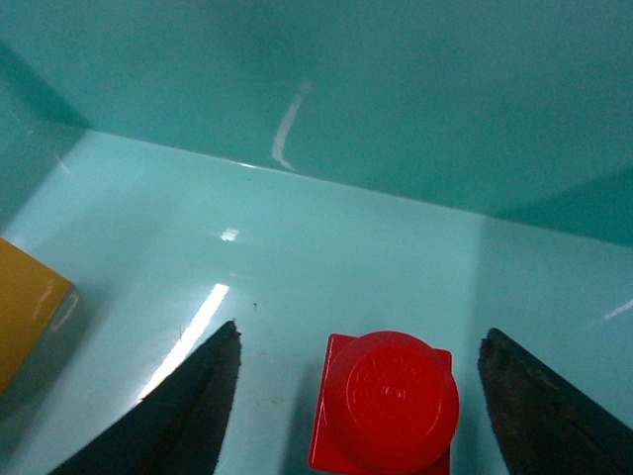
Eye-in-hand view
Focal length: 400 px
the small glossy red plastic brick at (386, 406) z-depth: 0.078 meters
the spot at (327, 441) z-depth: 0.090 meters
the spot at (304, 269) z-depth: 0.155 meters
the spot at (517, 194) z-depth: 0.145 meters
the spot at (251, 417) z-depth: 0.131 meters
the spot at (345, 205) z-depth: 0.167 meters
